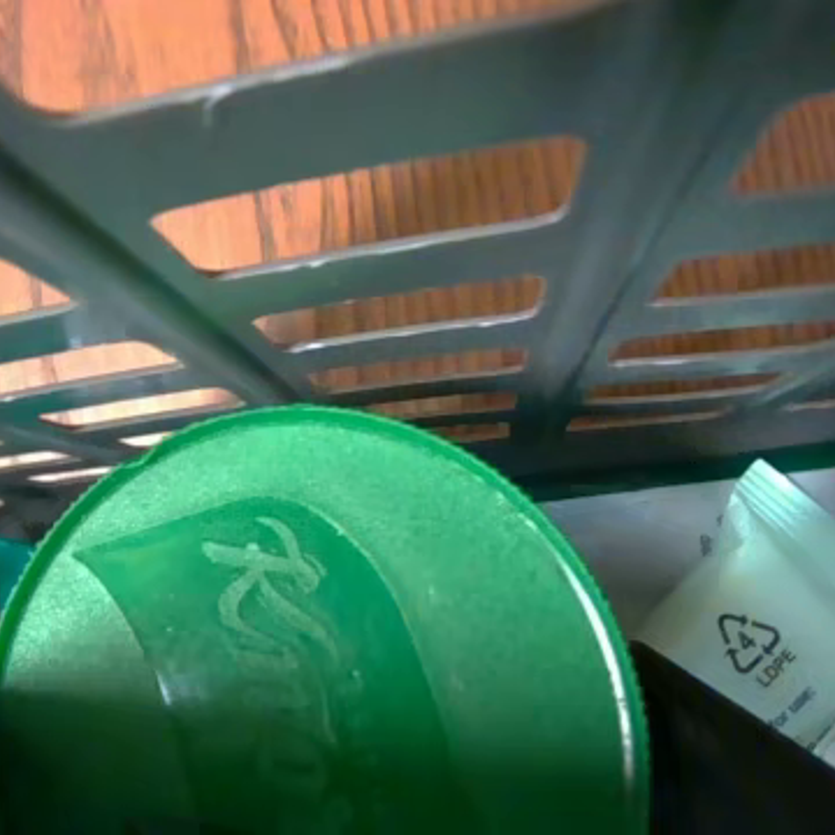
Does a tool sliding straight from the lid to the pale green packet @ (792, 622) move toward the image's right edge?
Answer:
Yes
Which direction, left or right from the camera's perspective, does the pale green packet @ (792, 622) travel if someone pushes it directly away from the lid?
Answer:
Right
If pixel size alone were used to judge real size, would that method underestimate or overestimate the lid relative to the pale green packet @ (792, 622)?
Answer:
Overestimate
